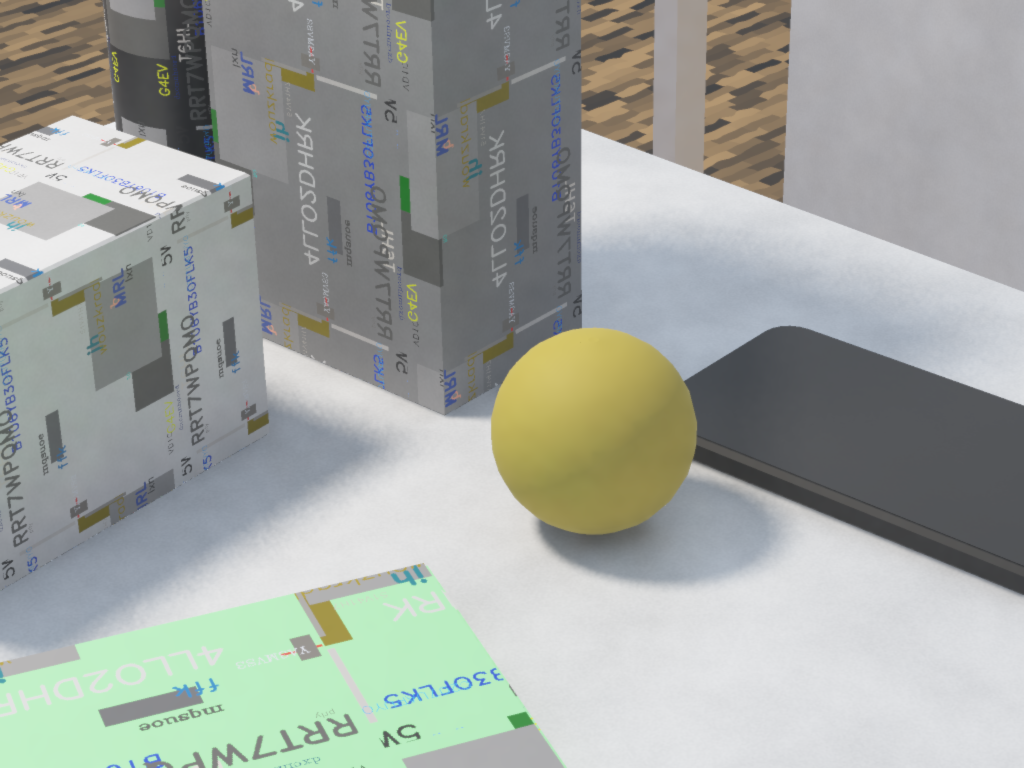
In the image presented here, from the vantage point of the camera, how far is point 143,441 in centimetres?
64.0

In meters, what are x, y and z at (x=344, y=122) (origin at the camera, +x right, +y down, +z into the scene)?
(-0.047, -0.074, 0.669)

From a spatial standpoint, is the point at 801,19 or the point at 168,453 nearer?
the point at 168,453

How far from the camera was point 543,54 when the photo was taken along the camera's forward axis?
0.672 meters

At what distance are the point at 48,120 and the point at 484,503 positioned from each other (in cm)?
276.8

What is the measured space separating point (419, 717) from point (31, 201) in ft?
0.606

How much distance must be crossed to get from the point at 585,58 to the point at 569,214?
2815mm

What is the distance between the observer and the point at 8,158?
653 mm

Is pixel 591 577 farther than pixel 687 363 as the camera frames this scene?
No

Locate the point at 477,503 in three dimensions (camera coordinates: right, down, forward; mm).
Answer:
(-9, 33, 648)

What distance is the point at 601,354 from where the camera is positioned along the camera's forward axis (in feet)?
1.995

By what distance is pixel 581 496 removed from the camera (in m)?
0.605

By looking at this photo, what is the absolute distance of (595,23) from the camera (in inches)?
142.22

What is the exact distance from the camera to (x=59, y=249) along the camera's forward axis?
23.71 inches

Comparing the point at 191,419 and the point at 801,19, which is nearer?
the point at 191,419

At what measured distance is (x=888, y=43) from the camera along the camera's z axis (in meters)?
1.146

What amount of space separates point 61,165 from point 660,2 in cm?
197.9

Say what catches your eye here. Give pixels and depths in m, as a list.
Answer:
- ball (593,431): 0.600 m
